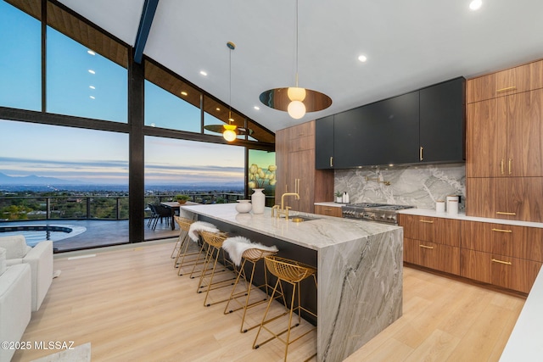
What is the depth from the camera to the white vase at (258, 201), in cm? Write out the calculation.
Edges: (257, 188), (257, 214)
True size parallel to the image plane ~ 31.9 cm
Size in pixels = 214 - 188 = 26 px
Focal length ~ 240 px
Depth = focal length * true size / size in pixels = 240 * 31.9 / 26 = 294.5 cm
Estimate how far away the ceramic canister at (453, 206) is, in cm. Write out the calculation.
Edges: (452, 195), (452, 215)
True size parallel to the image plane ~ 25.9 cm
Size in pixels = 215 - 195 = 20 px
Depth = focal length * true size / size in pixels = 240 * 25.9 / 20 = 310.8 cm
